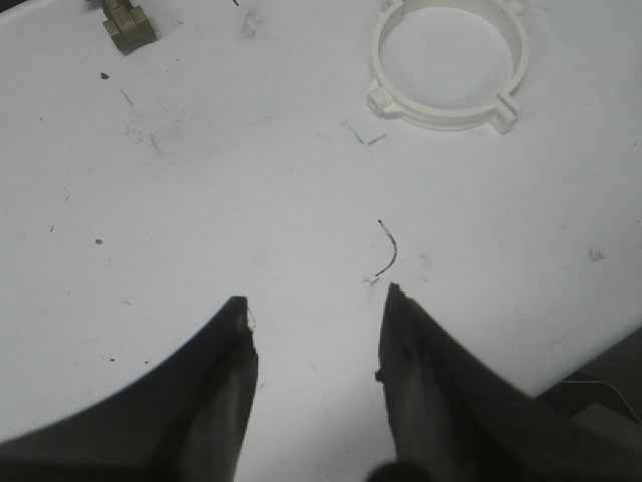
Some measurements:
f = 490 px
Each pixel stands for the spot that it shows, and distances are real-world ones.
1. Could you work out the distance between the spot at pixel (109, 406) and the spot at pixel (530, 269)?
Somewhere around 32.0 cm.
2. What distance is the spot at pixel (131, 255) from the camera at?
Roughly 35.5 cm from the viewpoint.
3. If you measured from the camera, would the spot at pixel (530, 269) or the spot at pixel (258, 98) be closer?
Looks like the spot at pixel (530, 269).
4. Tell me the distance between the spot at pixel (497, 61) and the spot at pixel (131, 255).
Best guess: 32.0 cm.
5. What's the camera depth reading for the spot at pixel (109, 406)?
The spot at pixel (109, 406) sits about 7.3 cm away.
